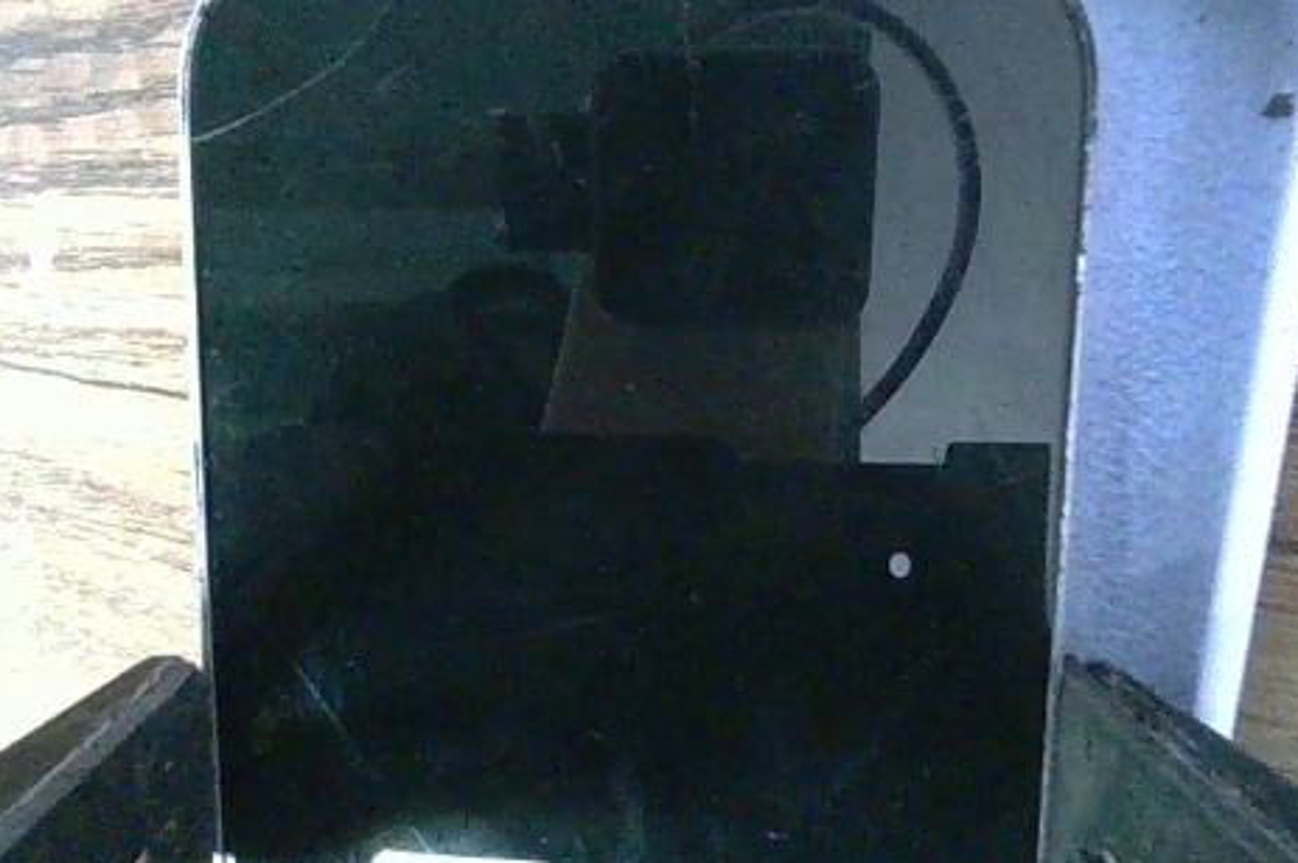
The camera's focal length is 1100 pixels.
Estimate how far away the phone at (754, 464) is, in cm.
8.8
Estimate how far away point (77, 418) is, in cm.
15.6
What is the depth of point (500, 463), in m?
0.089
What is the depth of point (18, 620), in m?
0.171
